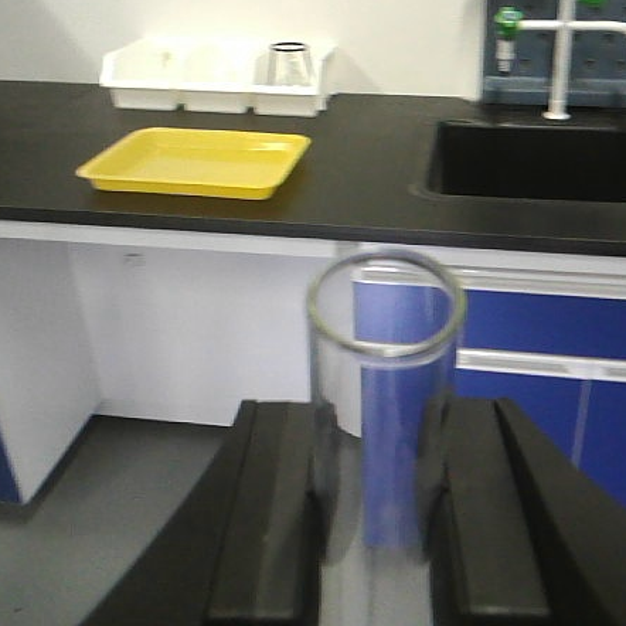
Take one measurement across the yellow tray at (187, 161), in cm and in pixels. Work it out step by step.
Physical size ≈ 33.2 cm
Edges: (96, 155), (293, 168)
Apparent size = √((293 − 96)² + (168 − 155)²) = 197 px
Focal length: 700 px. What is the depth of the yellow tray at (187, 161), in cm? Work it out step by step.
Depth = focal length × physical size ÷ apparent size = 700 × 33.2 ÷ 197 = 118.0 cm
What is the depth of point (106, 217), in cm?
104.9
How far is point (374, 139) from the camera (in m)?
1.353
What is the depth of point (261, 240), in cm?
103.6
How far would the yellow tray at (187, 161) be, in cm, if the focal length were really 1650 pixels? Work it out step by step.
Depth = focal length × physical size ÷ apparent size = 1650 × 33.2 ÷ 197 = 278.1 cm
